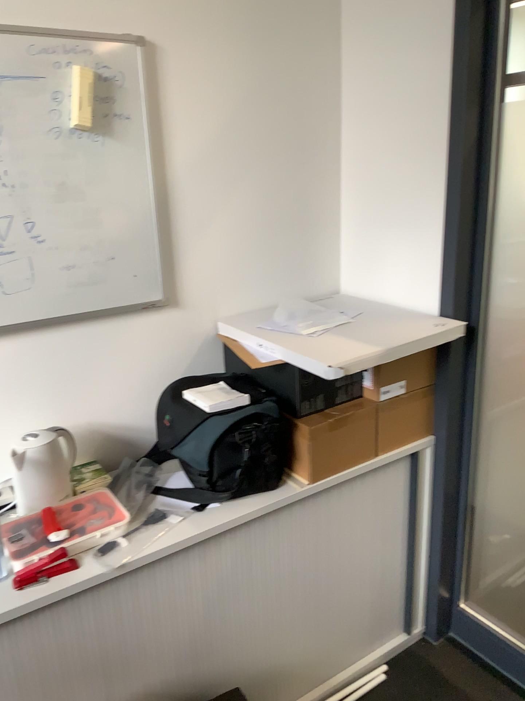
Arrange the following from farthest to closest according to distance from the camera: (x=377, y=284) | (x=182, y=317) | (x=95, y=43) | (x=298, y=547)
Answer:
1. (x=377, y=284)
2. (x=182, y=317)
3. (x=298, y=547)
4. (x=95, y=43)

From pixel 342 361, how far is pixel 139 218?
0.67m

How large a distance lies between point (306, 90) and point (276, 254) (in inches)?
20.4

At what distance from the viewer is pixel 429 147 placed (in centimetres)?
165

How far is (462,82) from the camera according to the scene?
1516mm

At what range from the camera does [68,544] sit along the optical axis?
1.29 m

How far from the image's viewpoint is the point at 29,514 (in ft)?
4.62

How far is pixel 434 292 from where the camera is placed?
173cm

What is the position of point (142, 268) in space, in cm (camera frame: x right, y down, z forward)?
(-34, -23, 162)

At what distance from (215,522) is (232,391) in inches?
13.4

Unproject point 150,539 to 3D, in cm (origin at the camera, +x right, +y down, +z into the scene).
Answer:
(-26, 44, 137)

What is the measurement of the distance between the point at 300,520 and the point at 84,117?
3.93 feet

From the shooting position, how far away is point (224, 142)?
170cm

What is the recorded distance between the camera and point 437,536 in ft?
6.35

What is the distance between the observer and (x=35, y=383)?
1.55 meters

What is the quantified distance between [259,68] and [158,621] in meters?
1.54

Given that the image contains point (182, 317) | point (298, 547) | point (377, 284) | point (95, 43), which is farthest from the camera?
point (377, 284)

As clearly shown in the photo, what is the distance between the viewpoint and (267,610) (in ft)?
5.37

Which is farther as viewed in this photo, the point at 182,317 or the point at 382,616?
the point at 382,616

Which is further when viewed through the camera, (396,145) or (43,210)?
(396,145)

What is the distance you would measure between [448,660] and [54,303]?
170cm

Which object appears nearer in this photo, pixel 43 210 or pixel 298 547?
pixel 43 210

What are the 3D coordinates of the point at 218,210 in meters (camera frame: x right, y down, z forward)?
(-0.13, -0.42, 1.74)
